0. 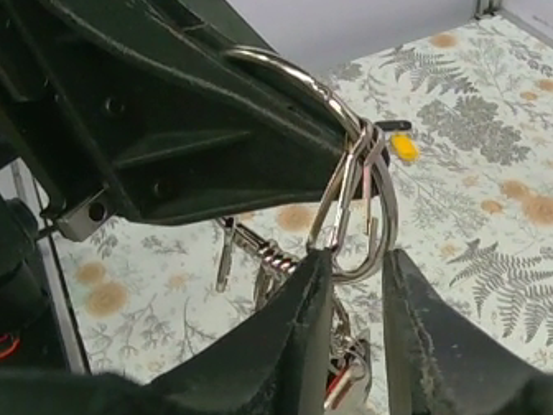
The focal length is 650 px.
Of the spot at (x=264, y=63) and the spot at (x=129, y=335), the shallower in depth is the spot at (x=264, y=63).
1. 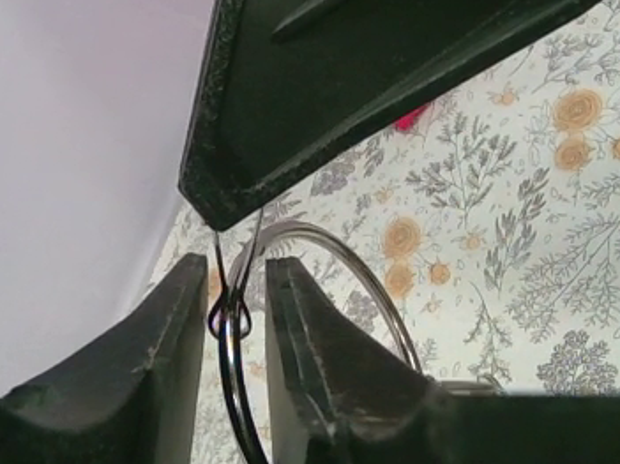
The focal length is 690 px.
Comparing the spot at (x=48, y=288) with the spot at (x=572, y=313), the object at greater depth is the spot at (x=48, y=288).
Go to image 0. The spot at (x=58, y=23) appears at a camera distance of 18.3 centimeters.
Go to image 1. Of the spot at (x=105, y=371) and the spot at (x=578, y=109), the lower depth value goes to the spot at (x=105, y=371).
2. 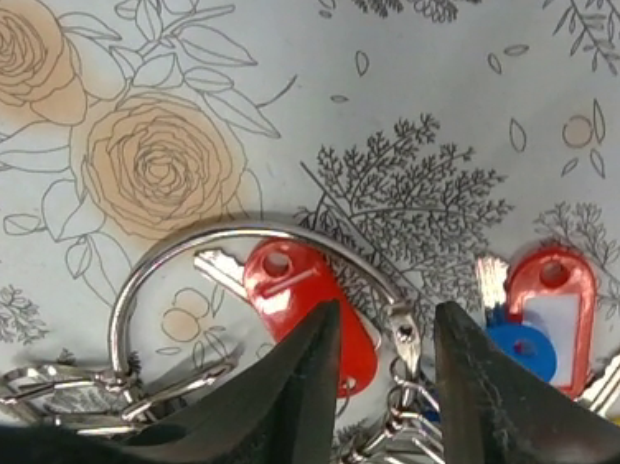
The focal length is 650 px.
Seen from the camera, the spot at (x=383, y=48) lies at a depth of 14.3 centimeters.
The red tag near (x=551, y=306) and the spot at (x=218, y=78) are 10.0 centimeters apart.
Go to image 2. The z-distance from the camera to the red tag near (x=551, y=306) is 16.0 centimeters.
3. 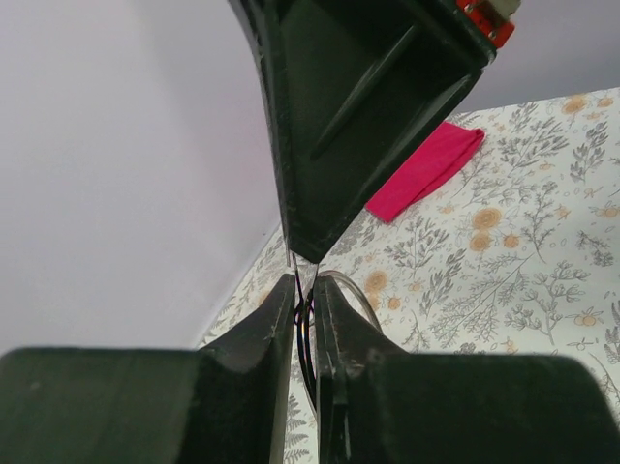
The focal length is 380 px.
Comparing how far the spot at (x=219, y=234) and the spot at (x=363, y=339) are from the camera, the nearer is the spot at (x=363, y=339).
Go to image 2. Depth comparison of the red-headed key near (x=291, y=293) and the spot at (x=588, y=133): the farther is the red-headed key near (x=291, y=293).
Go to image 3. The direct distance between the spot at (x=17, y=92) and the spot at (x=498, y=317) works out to 75.2 centimeters.
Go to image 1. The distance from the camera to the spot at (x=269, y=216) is 75.3 centimeters.
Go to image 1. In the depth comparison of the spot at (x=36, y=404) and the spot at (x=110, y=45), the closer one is the spot at (x=36, y=404).
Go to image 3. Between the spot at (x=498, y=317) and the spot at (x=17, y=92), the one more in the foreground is the spot at (x=498, y=317).
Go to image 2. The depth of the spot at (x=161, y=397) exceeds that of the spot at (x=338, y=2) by 4.9 centimeters.
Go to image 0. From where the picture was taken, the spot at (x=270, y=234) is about 67.4 centimeters away.
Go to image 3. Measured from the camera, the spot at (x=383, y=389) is 3.1 centimeters away.
